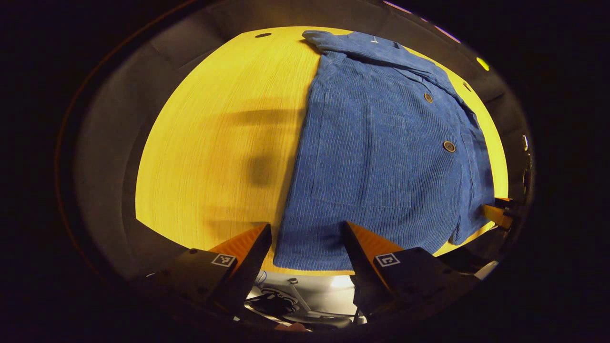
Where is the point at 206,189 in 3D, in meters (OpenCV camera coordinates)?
(-0.125, 0.022, 0.163)

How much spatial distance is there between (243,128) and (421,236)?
0.271 m

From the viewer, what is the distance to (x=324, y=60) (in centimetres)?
19.6

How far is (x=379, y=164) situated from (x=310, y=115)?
0.338 feet

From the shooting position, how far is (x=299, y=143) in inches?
6.53

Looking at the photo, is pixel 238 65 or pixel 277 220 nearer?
pixel 277 220

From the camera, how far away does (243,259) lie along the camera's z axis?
3.11 inches

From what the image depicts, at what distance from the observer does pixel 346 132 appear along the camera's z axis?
6.46 inches

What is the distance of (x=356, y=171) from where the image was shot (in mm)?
154

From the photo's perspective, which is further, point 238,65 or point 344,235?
point 238,65

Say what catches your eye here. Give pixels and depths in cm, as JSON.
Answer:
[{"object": "round yellow tabletop", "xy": [224, 143], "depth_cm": 17.5}, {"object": "blue jacket", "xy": [381, 157], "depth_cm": 15.6}]

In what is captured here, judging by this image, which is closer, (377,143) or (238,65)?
(377,143)

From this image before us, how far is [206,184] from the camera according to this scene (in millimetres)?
165

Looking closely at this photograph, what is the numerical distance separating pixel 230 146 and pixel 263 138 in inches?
1.77

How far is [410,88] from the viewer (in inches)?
6.74

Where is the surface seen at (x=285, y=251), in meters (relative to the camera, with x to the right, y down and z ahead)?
(-0.021, 0.093, 0.141)

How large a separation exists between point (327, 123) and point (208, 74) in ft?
1.032

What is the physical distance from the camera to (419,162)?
0.501 feet
